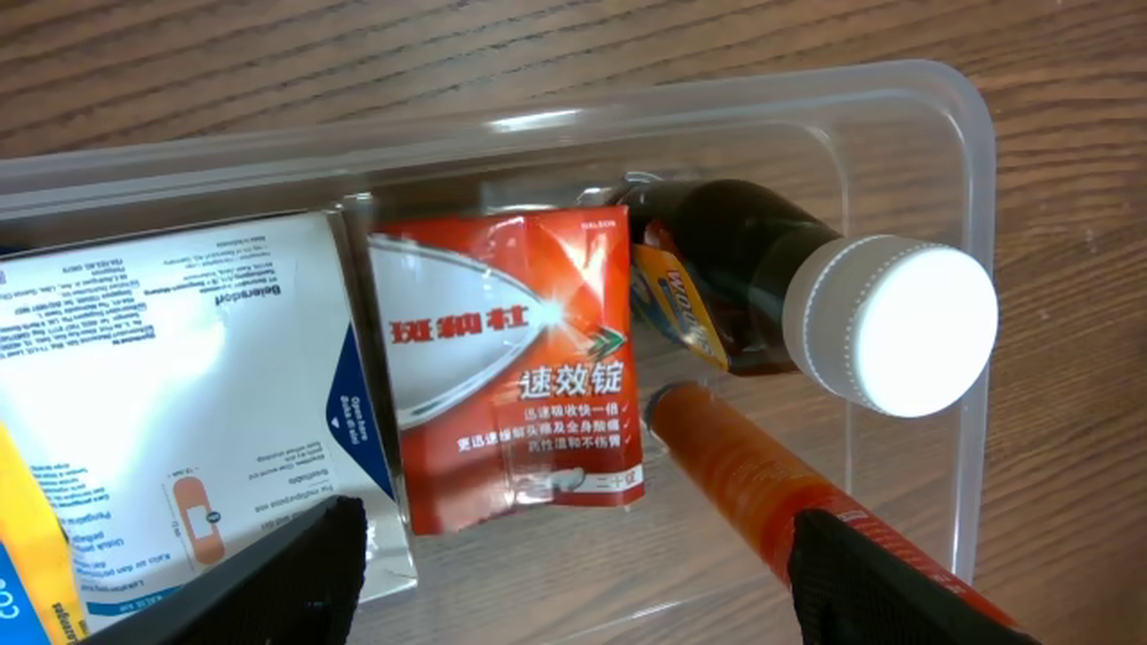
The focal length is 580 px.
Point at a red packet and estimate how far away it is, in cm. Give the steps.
Location: (504, 287)
Opposite edges: (496, 217), (527, 504)
Span in pixels = sqrt((527 - 496)**2 + (504 - 217)**2) = 289 px
True span ~ 8.1 cm
Depth = focal length * true span / span in pixels = 580 * 8.1 / 289 = 16.3 cm
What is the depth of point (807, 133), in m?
0.206
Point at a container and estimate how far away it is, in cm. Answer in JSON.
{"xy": [866, 140], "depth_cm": 21.2}
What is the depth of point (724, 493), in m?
0.164
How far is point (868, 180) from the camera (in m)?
0.216
